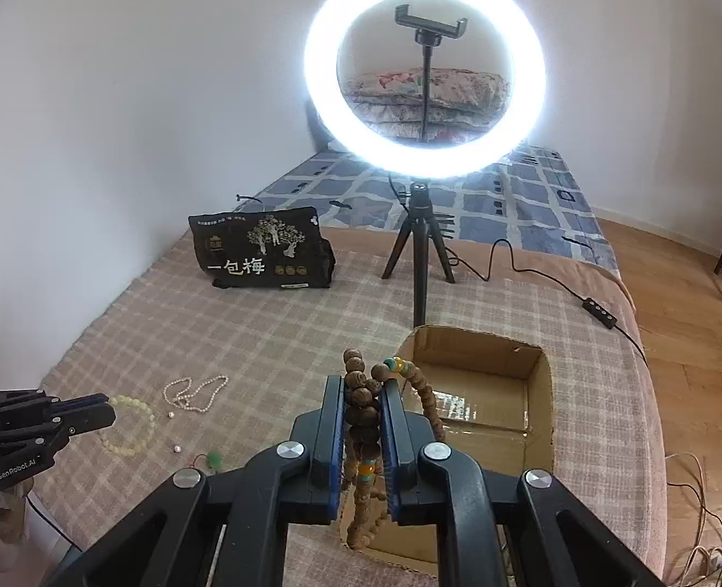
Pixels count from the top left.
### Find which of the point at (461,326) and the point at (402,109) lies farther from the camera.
the point at (402,109)

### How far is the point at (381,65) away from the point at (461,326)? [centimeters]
146.5 cm

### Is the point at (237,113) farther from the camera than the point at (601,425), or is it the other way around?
the point at (237,113)

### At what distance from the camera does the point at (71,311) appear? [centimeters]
47.7 cm

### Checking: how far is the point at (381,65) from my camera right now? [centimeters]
136.2 cm

